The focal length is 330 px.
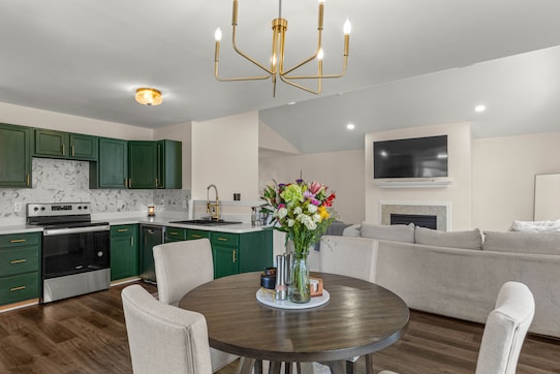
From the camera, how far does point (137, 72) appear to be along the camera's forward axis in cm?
303

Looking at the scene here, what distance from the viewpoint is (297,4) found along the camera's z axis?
1.96 metres

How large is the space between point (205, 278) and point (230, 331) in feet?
3.59

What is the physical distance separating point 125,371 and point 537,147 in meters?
7.35

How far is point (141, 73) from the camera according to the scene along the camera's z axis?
3059mm

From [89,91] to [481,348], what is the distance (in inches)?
155

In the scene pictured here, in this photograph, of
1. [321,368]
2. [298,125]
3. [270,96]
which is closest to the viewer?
[321,368]

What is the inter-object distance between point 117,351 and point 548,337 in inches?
139

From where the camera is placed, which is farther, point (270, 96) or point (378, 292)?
point (270, 96)

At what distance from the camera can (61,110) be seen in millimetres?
4250

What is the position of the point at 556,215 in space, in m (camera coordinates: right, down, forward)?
(4.76, 0.49, 5.84)

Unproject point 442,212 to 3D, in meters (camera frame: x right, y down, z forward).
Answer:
(3.17, 0.50, 6.56)

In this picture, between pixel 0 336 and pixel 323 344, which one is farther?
pixel 0 336

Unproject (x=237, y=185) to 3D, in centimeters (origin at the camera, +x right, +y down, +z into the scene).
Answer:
(-73, -2, 559)

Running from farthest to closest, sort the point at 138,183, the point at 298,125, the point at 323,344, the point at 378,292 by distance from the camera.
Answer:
the point at 298,125, the point at 138,183, the point at 378,292, the point at 323,344

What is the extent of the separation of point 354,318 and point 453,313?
91.1 inches

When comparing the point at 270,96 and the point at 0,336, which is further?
the point at 270,96

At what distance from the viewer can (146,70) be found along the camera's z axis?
2.99 m

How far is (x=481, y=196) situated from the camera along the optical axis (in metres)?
6.70

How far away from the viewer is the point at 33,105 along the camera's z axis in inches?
159

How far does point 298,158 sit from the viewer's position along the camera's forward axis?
30.1 feet

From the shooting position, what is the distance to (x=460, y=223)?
20.9 feet

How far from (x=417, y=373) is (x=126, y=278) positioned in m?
3.84
